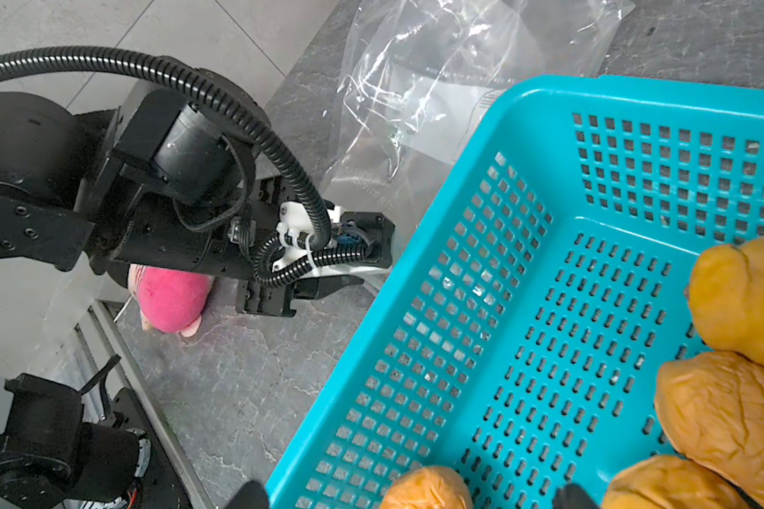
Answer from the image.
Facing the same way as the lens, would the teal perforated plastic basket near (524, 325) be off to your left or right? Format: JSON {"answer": "right"}
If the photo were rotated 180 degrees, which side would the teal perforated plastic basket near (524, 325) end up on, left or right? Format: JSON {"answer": "left"}
